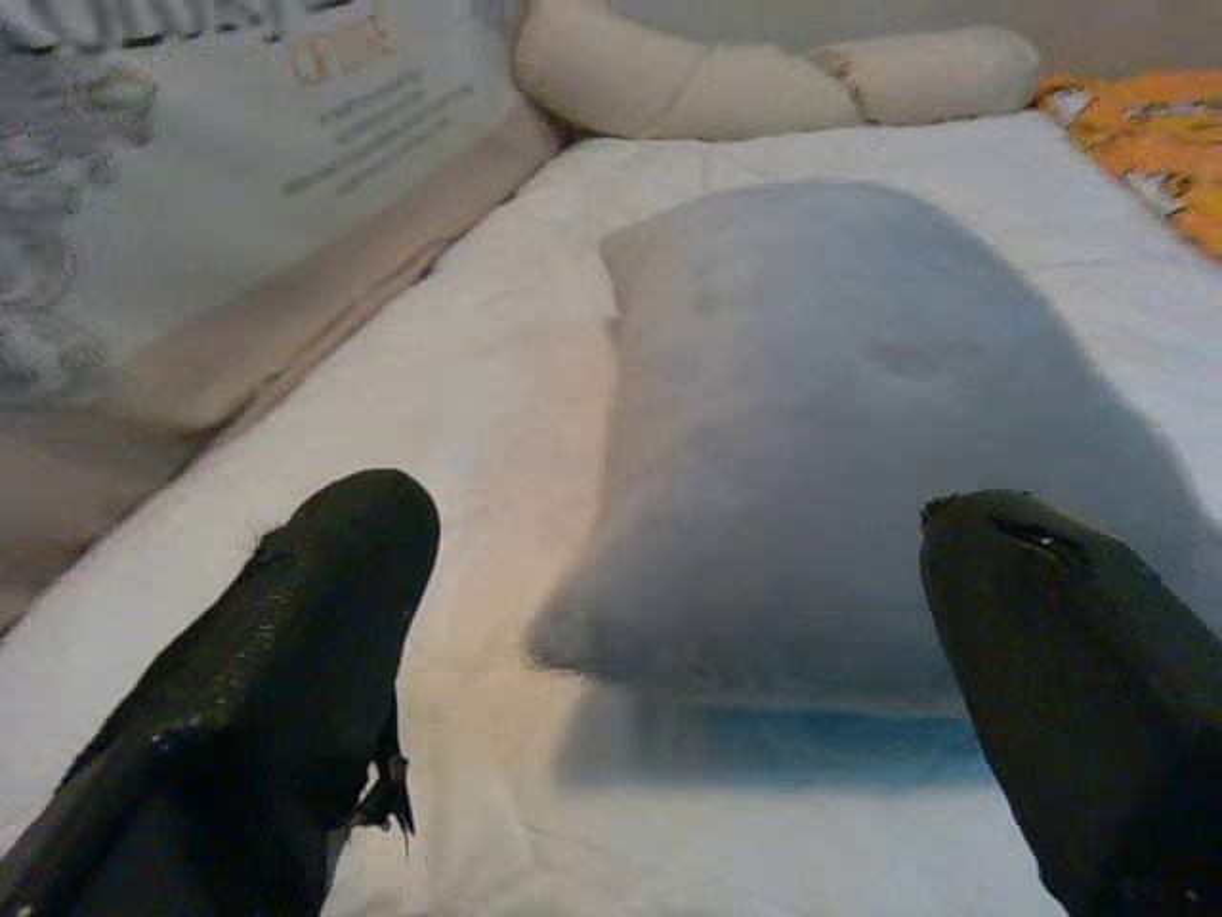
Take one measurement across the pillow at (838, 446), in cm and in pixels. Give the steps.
Physical span ≈ 22.0 cm
Opposite edges: (612, 431), (1176, 469)
Span in the image = sqrt((1176 - 612)^2 + (469 - 431)^2) = 565 px
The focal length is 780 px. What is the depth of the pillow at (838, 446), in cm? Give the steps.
Depth = focal length * physical span / span in the image = 780 * 22.0 / 565 = 30.4 cm
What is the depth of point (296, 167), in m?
0.700
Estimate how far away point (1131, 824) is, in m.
0.063
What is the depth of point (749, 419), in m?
0.301
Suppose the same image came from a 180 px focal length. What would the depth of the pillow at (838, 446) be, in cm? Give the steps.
Depth = focal length * physical span / span in the image = 180 * 22.0 / 565 = 7.0 cm
